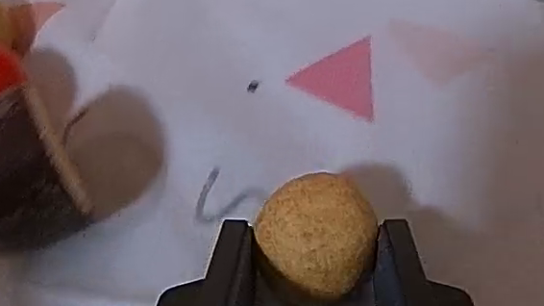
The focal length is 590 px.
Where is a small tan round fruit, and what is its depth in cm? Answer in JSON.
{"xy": [317, 250], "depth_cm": 10.9}
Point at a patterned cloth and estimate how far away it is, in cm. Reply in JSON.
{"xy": [519, 5], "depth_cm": 17.5}
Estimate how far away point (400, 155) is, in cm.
14.5
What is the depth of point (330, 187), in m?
0.116
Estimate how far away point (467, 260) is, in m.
0.126
